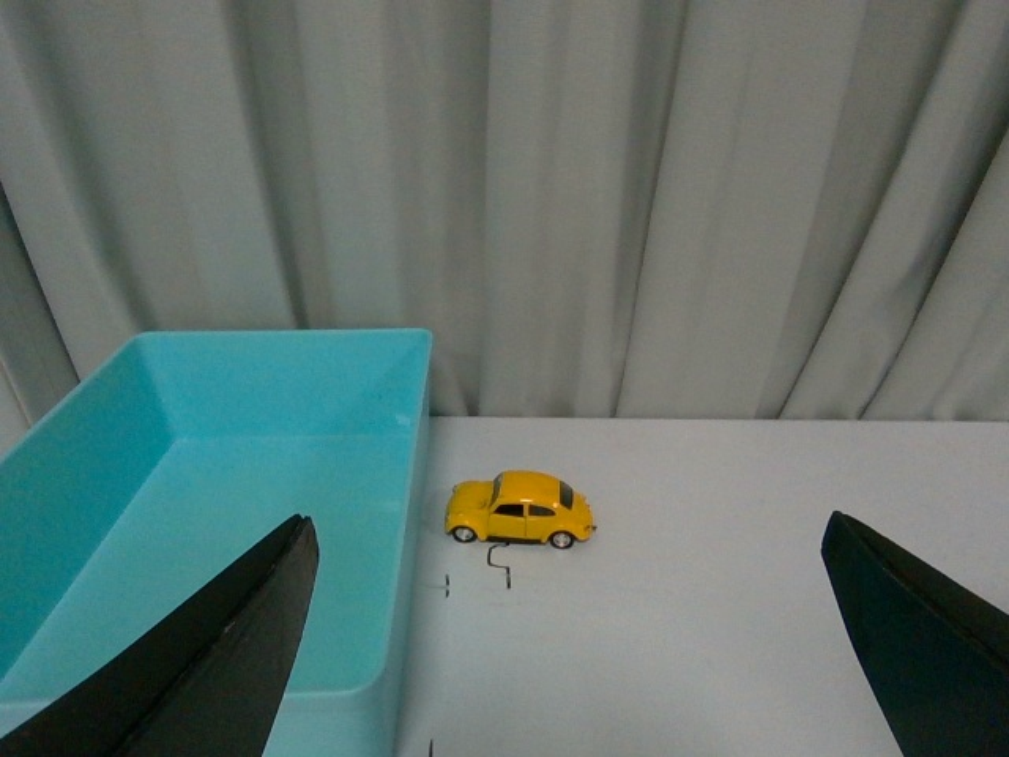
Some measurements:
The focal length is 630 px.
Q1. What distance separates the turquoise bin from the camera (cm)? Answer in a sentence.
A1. The turquoise bin appears at a camera distance of 54.7 cm.

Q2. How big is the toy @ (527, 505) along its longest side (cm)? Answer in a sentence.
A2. The physical length of the toy @ (527, 505) comes to roughly 10.4 cm.

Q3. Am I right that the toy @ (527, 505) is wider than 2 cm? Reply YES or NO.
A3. YES

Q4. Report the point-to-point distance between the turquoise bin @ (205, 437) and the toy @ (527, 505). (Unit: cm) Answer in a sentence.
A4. The turquoise bin @ (205, 437) and the toy @ (527, 505) sit about 30.1 cm from each other.

